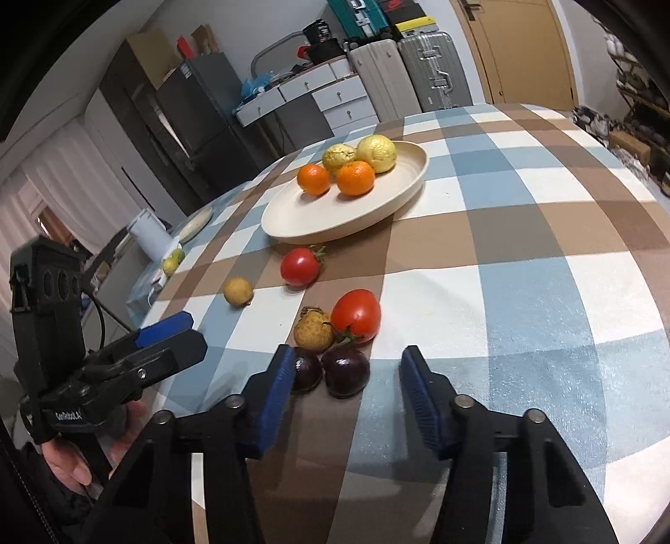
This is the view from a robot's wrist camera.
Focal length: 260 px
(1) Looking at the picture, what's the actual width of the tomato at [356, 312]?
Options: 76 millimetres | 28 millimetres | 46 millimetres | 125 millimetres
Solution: 28 millimetres
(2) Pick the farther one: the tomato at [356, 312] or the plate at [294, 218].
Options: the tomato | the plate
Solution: the plate
